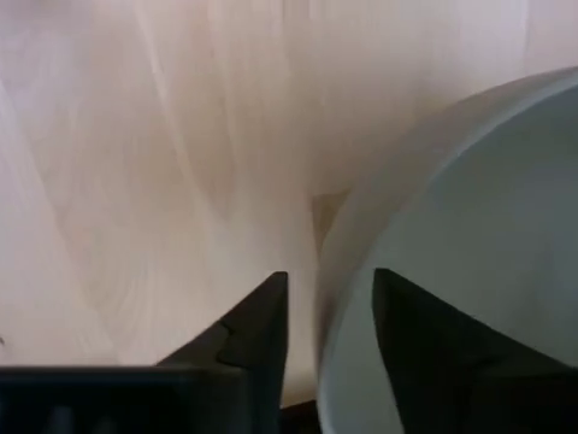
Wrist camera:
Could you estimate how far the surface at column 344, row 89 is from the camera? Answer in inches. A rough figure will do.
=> 6 in.
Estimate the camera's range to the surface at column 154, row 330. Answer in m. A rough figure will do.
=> 0.17 m.
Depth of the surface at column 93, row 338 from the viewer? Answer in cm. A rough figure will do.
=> 17 cm.
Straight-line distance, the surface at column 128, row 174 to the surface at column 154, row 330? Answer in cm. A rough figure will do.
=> 7 cm.
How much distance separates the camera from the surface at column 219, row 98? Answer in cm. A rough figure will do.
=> 15 cm.
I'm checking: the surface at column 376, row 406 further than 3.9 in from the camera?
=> Yes.
